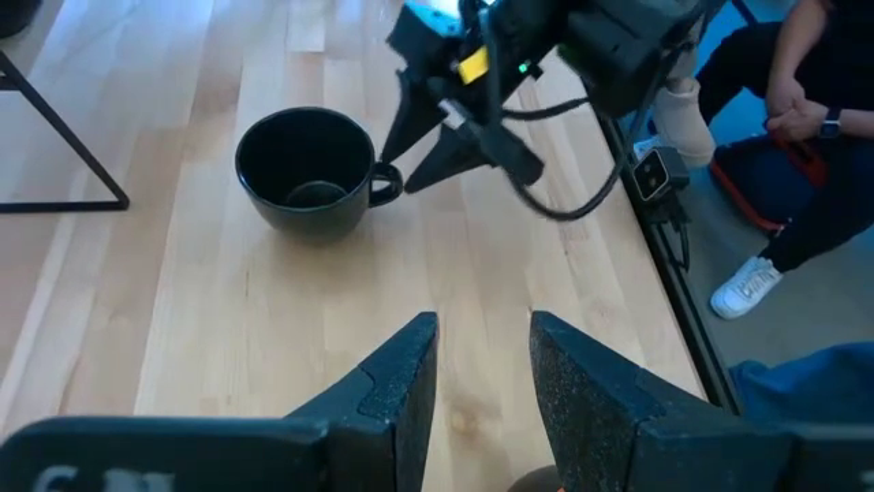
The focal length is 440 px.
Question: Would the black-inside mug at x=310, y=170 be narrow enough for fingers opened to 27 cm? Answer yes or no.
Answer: yes

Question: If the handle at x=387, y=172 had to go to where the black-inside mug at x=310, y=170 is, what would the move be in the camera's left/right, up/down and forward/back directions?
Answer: 7.7 cm left, 0.8 cm up and 2.8 cm forward

